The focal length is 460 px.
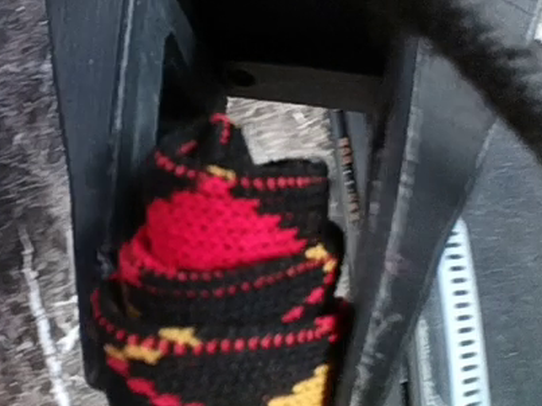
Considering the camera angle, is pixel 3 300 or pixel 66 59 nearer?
pixel 66 59

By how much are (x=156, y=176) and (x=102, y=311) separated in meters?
0.02

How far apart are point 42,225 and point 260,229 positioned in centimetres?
27.9

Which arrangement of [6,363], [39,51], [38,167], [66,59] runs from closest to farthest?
[66,59]
[6,363]
[38,167]
[39,51]

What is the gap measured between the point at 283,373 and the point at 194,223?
2.7 centimetres

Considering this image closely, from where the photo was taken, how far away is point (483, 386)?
1.147ft

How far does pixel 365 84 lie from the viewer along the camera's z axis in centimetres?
11.2

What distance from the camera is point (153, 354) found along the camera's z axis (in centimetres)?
6.4

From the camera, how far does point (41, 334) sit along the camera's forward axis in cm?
27.2

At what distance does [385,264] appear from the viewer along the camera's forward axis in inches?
2.74

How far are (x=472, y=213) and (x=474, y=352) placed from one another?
0.13 m

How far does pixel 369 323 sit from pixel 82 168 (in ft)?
0.17

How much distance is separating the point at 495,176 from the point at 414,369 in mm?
216

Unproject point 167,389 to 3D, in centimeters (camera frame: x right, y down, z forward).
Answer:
(-1.5, 2.8, 6.5)

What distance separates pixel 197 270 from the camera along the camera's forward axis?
0.215 ft

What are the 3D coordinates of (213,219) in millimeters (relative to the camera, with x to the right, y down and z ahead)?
(-8, 2, 64)

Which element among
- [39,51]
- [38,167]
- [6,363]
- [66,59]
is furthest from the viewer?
[39,51]

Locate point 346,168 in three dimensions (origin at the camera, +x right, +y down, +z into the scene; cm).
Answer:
(6.4, -2.9, 38.9)

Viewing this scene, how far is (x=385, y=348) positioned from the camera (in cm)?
7.2

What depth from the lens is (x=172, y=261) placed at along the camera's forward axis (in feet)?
0.21

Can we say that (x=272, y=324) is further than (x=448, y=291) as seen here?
No

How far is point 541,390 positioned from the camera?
1.196 ft

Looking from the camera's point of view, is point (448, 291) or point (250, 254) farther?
point (448, 291)
